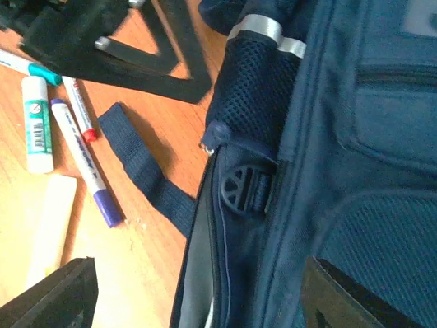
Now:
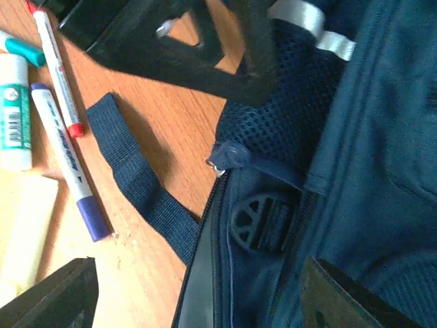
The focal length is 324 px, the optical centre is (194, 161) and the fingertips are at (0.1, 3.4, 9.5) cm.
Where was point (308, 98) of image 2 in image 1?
[275, 89]
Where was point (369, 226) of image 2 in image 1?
[328, 181]
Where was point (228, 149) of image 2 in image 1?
[213, 128]
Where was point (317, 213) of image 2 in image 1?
[288, 177]
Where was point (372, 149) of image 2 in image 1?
[325, 122]
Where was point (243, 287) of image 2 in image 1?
[235, 243]
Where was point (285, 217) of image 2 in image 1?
[265, 184]
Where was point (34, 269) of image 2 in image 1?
[59, 256]
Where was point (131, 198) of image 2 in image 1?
[139, 186]
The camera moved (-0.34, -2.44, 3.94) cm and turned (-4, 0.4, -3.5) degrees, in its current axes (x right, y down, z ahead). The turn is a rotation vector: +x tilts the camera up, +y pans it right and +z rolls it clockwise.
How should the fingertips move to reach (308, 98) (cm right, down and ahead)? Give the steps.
Match in image 1: (275, 89)
Lens distortion: small
With the camera's turn undone = (275, 89) rotated by (4, -0.4, 3.5) degrees = (279, 70)
Parallax in x = 279 - 308 = -29 px
Pixels from centre = 279 - 194 = 85 px
Depth = (focal length * move right - pixels from centre * move ahead) / parallax = (324 * (-0.34) - 85 * 3.94) / (-29) = (-110.16 - 334.9) / (-29) = -445.06 / (-29) = 15.3 cm
Right of the camera = (x - centre x) * depth / focal length = (308 - 194) * 15.3 / 324 = 5.4 cm
Down from the camera = (y - centre y) * depth / focal length = (98 - 161) * 15.3 / 324 = -3.0 cm
Offset = (right, down, depth) - fingertips = (5.4, -3.0, 15.3) - (0.1, 3.4, 9.5) = (5.3, -6.4, 5.8) cm
If I closed now, would that point be between the fingertips? no
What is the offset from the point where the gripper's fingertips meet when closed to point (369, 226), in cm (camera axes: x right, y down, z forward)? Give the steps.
Match in image 1: (328, 181)
Lens distortion: small
With the camera's turn undone = (328, 181) rotated by (4, -0.4, 3.5) degrees = (324, 166)
Parallax in y = 166 - 226 = -60 px
Pixels from centre = 166 - 161 = 5 px
Depth = (focal length * move down - pixels from centre * move ahead) / parallax = (324 * (-2.44) - 5 * 3.94) / (-60) = (-790.56 - 19.7) / (-60) = -810.26 / (-60) = 13.5 cm
Right of the camera = (x - centre x) * depth / focal length = (369 - 194) * 13.5 / 324 = 7.3 cm
Down from the camera = (y - centre y) * depth / focal length = (226 - 161) * 13.5 / 324 = 2.7 cm
Offset = (right, down, depth) - fingertips = (7.3, 2.7, 13.5) - (0.1, 3.4, 9.5) = (7.2, -0.7, 4.0) cm
If I closed now, would that point be between the fingertips? no
